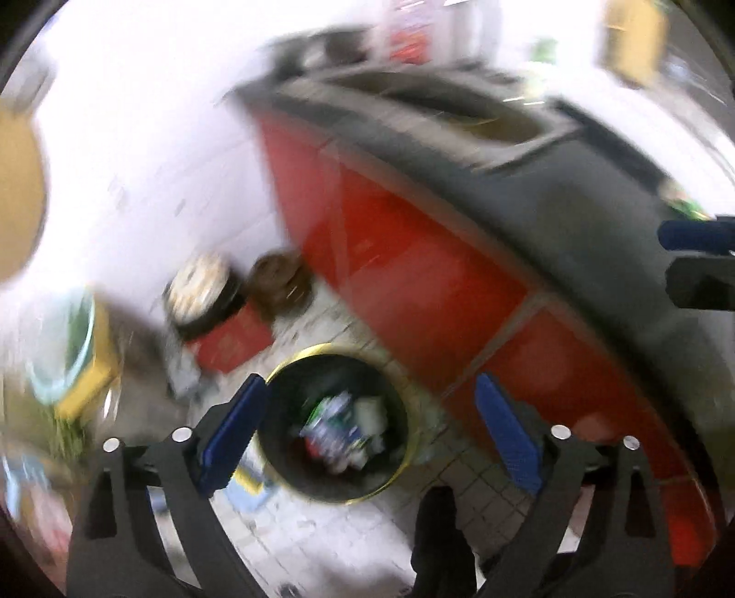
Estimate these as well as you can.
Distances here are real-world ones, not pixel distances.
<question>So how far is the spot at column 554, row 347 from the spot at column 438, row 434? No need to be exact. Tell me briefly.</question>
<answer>Roughly 635 mm.</answer>
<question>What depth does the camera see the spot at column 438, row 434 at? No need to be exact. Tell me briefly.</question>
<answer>Roughly 802 mm from the viewpoint.</answer>
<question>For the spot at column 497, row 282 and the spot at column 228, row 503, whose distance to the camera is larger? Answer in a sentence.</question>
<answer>I'd go with the spot at column 228, row 503.</answer>
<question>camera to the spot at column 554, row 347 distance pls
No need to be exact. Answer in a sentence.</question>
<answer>The spot at column 554, row 347 sits about 287 mm away.</answer>
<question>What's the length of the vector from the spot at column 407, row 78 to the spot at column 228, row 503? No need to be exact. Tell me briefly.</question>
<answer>roughly 1340 mm</answer>
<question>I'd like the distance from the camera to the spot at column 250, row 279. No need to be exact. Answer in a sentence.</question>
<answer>It's 883 mm away.</answer>
